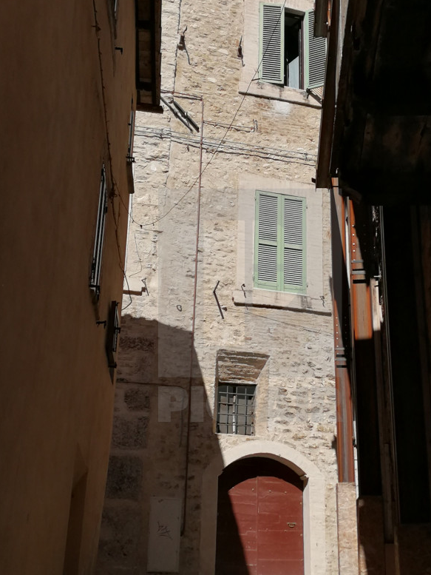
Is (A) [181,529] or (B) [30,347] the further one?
(A) [181,529]

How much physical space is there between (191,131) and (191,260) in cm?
231

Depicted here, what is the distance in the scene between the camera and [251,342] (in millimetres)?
12432

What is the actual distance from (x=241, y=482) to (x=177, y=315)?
8.66ft

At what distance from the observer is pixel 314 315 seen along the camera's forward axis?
12833mm

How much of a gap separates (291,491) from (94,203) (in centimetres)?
671

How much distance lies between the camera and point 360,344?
26.5 feet

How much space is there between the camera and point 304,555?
11843mm

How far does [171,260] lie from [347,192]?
24.6 feet

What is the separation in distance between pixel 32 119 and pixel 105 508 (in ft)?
26.1

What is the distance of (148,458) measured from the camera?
11632 mm

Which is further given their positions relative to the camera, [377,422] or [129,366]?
[129,366]

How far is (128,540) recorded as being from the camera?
1115 centimetres

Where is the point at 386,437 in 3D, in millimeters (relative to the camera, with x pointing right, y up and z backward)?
(1410, -1238, -6737)

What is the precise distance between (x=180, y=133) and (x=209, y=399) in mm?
4454

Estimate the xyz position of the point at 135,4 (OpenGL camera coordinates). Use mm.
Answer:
(-905, 3216, -9282)

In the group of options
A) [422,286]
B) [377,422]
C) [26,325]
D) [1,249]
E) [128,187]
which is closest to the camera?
[1,249]

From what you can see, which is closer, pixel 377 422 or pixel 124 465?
pixel 377 422

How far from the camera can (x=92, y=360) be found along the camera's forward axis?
7.64 meters

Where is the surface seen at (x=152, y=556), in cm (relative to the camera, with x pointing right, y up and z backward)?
(-84, -361, -1114)

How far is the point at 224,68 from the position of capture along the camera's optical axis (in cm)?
1405

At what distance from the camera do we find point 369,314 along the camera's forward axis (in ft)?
27.9

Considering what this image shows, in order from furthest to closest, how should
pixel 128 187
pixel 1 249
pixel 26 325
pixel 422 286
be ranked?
pixel 128 187
pixel 422 286
pixel 26 325
pixel 1 249
